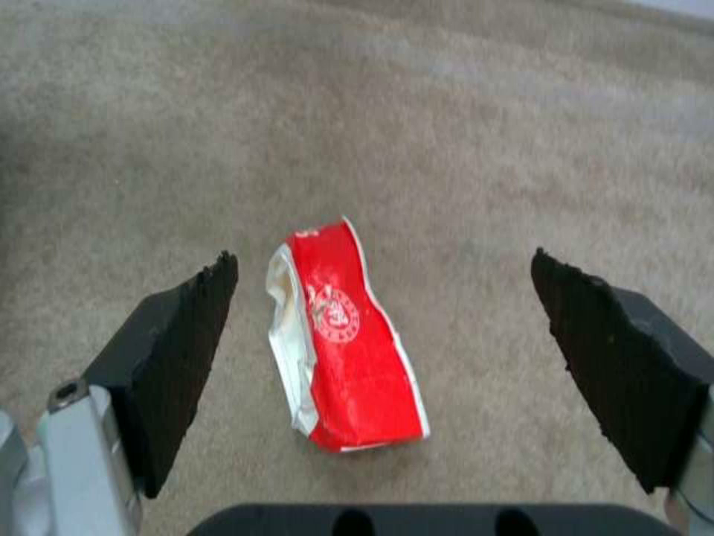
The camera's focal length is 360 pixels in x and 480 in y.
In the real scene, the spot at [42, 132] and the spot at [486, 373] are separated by 46.4 cm, point to point.
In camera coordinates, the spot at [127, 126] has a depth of 38.5 cm.
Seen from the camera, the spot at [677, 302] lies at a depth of 35.6 cm.
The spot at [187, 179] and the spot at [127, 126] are 9.0 cm apart.
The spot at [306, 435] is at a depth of 25.0 cm.
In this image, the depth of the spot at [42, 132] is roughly 36.4 cm.
